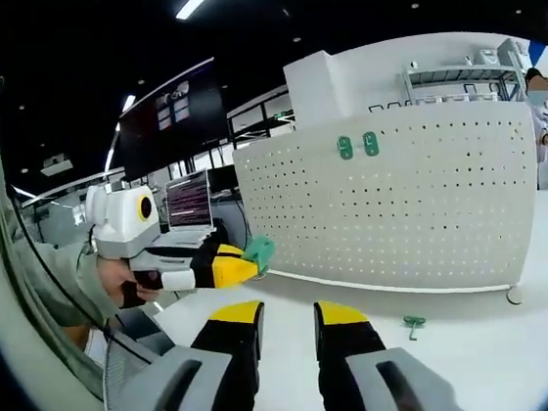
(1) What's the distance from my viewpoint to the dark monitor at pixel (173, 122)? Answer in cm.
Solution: It's roughly 69.4 cm from the lens.
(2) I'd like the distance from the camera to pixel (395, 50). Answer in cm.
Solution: Roughly 181.4 cm.
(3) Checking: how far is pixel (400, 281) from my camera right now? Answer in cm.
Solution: Maybe 36.1 cm.
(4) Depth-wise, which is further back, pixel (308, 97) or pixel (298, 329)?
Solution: Pixel (308, 97) is more distant.
